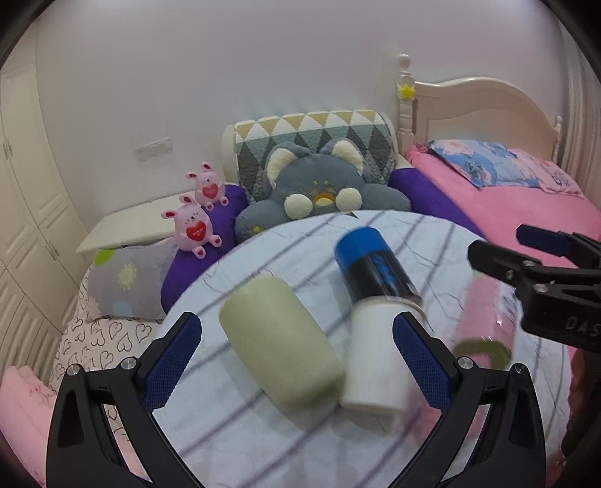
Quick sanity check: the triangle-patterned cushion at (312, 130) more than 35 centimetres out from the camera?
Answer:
Yep.
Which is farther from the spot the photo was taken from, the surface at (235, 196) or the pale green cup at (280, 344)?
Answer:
The surface at (235, 196).
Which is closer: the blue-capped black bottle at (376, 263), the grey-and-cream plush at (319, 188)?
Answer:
The blue-capped black bottle.
